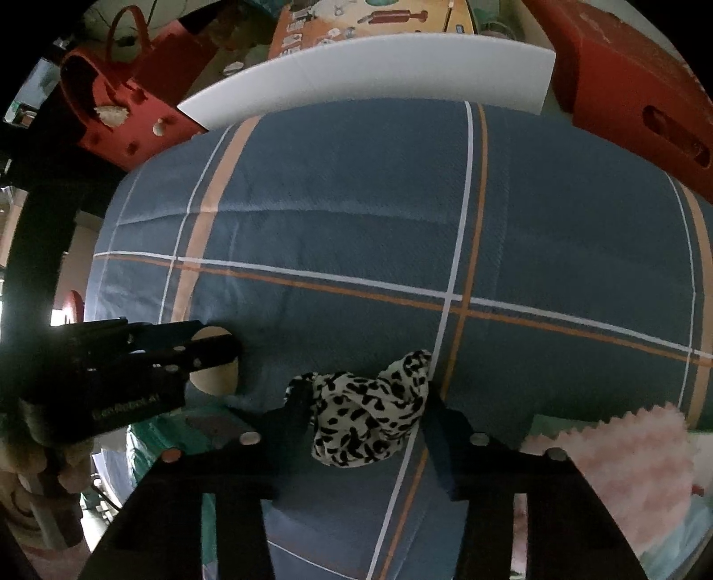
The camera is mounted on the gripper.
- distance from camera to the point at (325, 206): 0.165 meters
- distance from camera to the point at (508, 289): 0.130 meters
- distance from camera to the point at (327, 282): 0.159 meters
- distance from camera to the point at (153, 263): 0.218 meters
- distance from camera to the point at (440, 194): 0.145 meters
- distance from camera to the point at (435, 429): 0.094 meters
